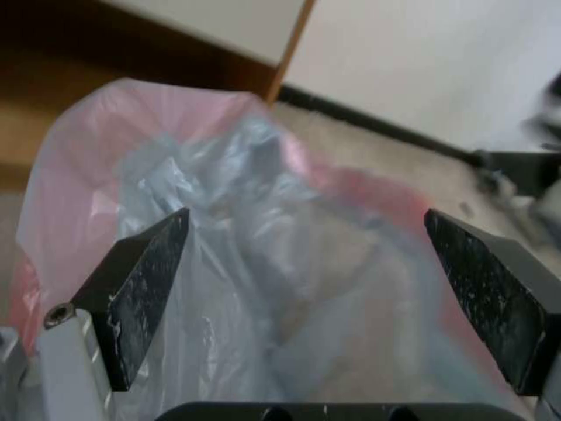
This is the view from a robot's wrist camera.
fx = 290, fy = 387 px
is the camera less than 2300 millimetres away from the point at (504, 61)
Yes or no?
yes
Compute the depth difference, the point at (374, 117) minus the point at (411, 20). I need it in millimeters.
259 millimetres
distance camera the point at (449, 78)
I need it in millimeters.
1100 millimetres
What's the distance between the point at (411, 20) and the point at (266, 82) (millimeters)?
665 millimetres
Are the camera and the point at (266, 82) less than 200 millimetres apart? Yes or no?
no
